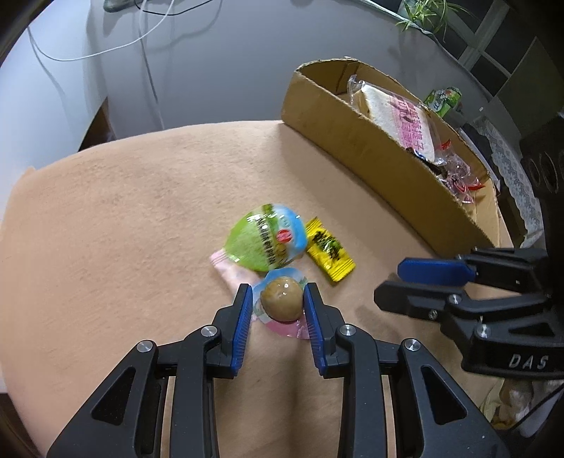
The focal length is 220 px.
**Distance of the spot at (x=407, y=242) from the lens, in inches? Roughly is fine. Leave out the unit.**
7

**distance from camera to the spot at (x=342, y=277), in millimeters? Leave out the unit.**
143

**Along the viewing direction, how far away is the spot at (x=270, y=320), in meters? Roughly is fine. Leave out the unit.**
0.13

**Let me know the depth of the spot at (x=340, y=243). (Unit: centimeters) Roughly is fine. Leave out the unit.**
16

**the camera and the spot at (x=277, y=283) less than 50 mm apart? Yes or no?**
No

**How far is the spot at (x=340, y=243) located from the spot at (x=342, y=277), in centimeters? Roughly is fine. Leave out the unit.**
3

